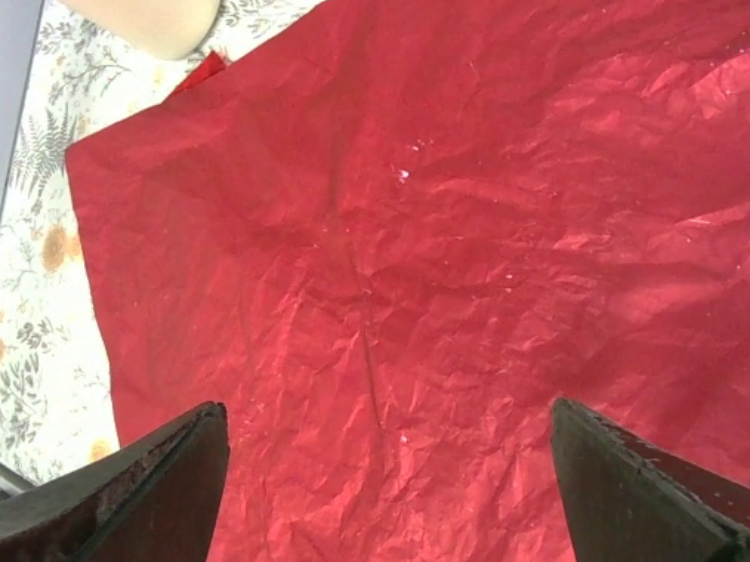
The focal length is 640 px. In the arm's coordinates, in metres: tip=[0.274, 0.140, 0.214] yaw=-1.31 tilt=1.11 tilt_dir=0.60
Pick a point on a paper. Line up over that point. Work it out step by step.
Paper: pixel (509, 197)
Going straight down, the gripper lands at: (619, 414)
Error right in the image ≈ -0.055 m
Error up in the image ≈ 0.122 m
Image right, in the arm's axes = (cos(yaw), sin(yaw)) = (cos(-1.31), sin(-1.31)) = (0.258, -0.966)
Image up, in the arm's axes = (-sin(yaw), cos(yaw)) = (0.966, 0.258)
Move = error right × image right + error up × image up = -0.055 × (0.258, -0.966) + 0.122 × (0.966, 0.258) = (0.104, 0.085) m
Target = tip + move = (0.274, 0.140) + (0.104, 0.085) = (0.378, 0.225) m
Distance to move = √(0.104² + 0.085²) = 0.134 m
Lined up before the move (within 0.02 m)? 0.134 ≥ 0.02, so no
